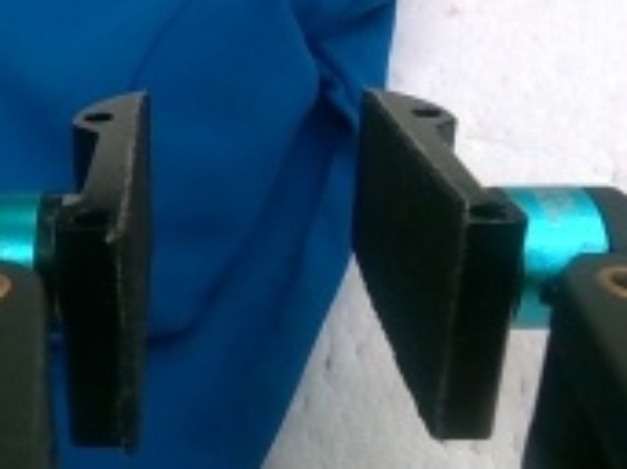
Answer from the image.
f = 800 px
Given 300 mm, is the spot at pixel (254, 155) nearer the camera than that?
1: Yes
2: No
1
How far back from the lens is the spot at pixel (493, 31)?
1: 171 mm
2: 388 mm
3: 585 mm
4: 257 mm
1
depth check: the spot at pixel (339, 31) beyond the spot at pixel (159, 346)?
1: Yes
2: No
1
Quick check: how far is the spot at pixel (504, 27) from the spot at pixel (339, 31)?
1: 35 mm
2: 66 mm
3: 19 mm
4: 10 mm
1
